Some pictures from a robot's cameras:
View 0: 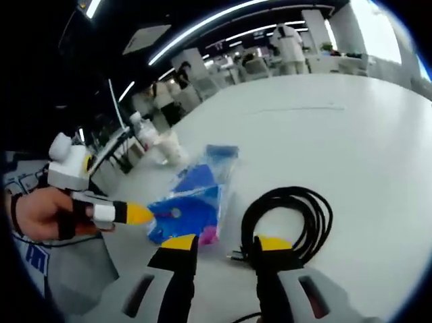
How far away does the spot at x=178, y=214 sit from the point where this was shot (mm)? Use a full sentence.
By my estimate, the spot at x=178, y=214 is 183 mm from the camera.
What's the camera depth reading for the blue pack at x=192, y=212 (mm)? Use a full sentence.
The distance between the lens and the blue pack at x=192, y=212 is 176 mm.
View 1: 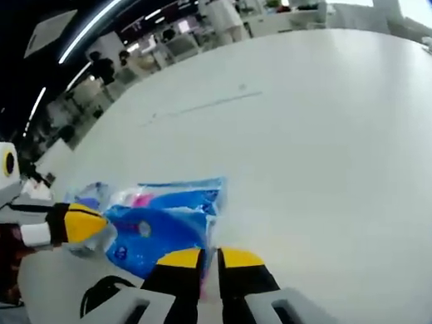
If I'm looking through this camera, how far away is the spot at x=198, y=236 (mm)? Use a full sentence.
Looking through the camera, the spot at x=198, y=236 is about 127 mm away.
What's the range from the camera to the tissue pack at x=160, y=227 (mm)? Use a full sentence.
The estimated depth of the tissue pack at x=160, y=227 from the camera is 147 mm.
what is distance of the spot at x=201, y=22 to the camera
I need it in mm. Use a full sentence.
The spot at x=201, y=22 has a depth from the camera of 2312 mm.
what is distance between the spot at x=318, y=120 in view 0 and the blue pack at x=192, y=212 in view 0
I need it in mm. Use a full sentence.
The spot at x=318, y=120 in view 0 and the blue pack at x=192, y=212 in view 0 are 334 mm apart.
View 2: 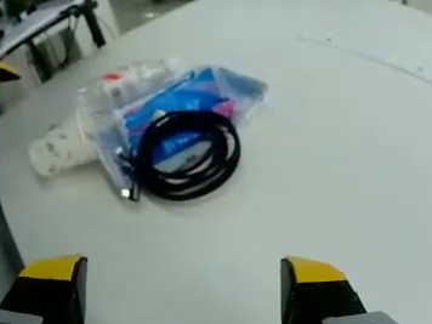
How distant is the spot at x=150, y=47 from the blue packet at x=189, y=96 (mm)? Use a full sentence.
The vector from the blue packet at x=189, y=96 to the spot at x=150, y=47 has a length of 291 mm.
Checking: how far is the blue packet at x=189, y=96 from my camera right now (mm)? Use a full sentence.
The blue packet at x=189, y=96 lies at roughly 302 mm from the camera.
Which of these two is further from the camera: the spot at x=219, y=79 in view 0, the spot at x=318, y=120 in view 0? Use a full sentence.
Of the pair the spot at x=219, y=79 in view 0 and the spot at x=318, y=120 in view 0, the one farther out is the spot at x=219, y=79 in view 0.
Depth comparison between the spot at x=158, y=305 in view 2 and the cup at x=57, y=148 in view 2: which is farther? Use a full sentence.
Between the spot at x=158, y=305 in view 2 and the cup at x=57, y=148 in view 2, the object deeper in the scene is the cup at x=57, y=148 in view 2.
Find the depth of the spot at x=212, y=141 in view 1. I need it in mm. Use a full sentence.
Looking through the camera, the spot at x=212, y=141 in view 1 is about 228 mm away.
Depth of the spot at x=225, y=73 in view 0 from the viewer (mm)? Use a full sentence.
The distance between the lens and the spot at x=225, y=73 in view 0 is 3028 mm.
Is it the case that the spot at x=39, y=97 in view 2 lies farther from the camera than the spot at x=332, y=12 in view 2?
No.
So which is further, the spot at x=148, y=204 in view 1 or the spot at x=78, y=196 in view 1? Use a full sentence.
Between the spot at x=78, y=196 in view 1 and the spot at x=148, y=204 in view 1, the one that lies farther from the camera is the spot at x=78, y=196 in view 1.
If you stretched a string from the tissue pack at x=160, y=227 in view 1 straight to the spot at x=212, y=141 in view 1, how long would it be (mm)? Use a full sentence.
In the real scene, the tissue pack at x=160, y=227 in view 1 and the spot at x=212, y=141 in view 1 are separated by 127 mm, point to point.
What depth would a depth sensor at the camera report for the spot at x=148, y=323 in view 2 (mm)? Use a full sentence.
The depth of the spot at x=148, y=323 in view 2 is 167 mm.
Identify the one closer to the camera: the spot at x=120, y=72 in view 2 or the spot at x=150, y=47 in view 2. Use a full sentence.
Comparing the spot at x=120, y=72 in view 2 and the spot at x=150, y=47 in view 2, the smaller distance from the camera belongs to the spot at x=120, y=72 in view 2.
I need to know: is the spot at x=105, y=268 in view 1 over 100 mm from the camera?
Yes.
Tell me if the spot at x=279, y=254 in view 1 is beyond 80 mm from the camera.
Yes.
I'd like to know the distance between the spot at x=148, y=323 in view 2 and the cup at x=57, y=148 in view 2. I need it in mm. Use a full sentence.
As the crow flies, the spot at x=148, y=323 in view 2 to the cup at x=57, y=148 in view 2 is 208 mm.
